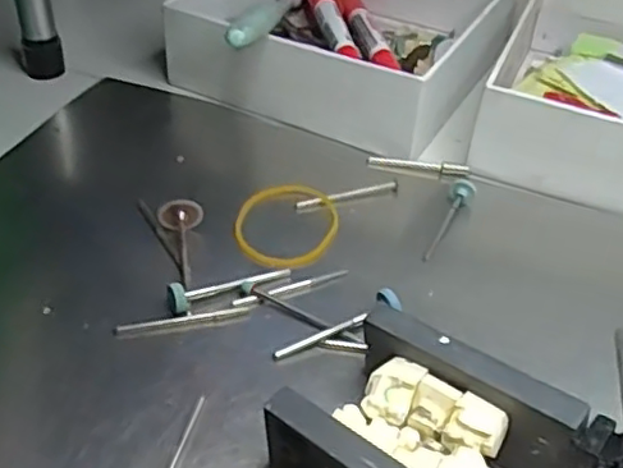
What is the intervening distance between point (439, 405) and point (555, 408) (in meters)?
0.03

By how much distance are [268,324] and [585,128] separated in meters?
0.14

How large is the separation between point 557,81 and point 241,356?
7.90 inches

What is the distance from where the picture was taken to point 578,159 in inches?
11.63

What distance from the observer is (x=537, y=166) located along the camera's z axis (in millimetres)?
302

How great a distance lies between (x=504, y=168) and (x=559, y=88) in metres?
0.06

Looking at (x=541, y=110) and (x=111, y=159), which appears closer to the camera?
(x=541, y=110)

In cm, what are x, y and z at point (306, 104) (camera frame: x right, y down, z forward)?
(-0.2, -5.8, 32.8)

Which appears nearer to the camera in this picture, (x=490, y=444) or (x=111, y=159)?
(x=490, y=444)

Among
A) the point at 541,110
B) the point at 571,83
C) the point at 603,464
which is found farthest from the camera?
the point at 571,83

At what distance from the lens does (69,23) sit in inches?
20.19

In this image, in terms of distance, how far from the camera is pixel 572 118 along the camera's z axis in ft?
0.94

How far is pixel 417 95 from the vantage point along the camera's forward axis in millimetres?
303

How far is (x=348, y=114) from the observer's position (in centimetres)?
32.0

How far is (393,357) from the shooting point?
0.21m

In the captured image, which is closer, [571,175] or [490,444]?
[490,444]

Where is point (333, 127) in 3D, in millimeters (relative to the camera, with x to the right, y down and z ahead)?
(10, -47, 327)

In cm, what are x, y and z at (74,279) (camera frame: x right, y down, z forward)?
(-10.3, 2.0, 31.9)

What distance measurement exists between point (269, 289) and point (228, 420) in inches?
2.10

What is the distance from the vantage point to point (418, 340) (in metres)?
0.21

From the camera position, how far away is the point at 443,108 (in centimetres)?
33.6

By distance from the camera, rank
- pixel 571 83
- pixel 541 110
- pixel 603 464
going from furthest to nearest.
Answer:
pixel 571 83
pixel 541 110
pixel 603 464

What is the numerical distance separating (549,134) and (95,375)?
0.695ft
